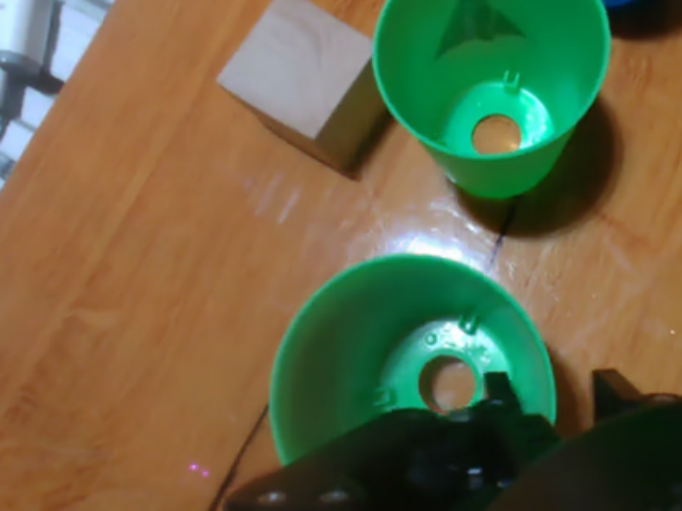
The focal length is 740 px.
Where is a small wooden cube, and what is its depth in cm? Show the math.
Position in the image: (299, 76)
Edges: (246, 38), (378, 121)
Apparent size = √((378 - 246)² + (121 - 38)²) = 156 px
Physical size ≈ 6.5 cm
Depth = focal length × physical size / apparent size = 740 × 6.5 / 156 = 30.8 cm
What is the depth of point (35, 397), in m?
0.332
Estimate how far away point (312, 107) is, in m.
0.287
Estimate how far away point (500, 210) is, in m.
0.321
